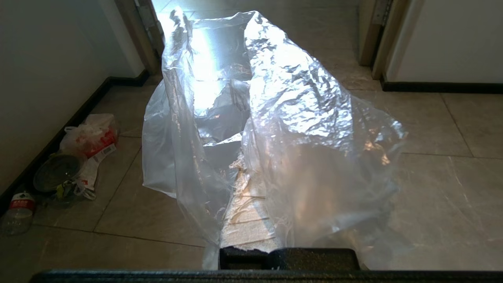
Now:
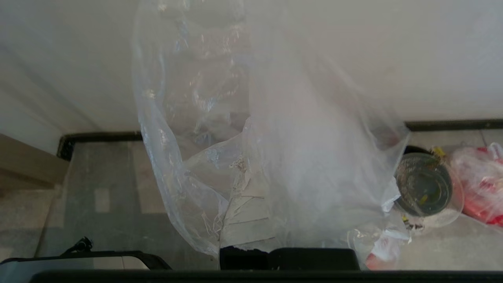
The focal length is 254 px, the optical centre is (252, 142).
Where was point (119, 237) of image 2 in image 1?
out of view
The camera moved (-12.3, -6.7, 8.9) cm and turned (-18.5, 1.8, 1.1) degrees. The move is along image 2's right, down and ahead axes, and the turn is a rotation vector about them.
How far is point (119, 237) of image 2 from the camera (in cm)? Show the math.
In image 1: out of view, so can't triangulate
Depth: about 67.1 cm
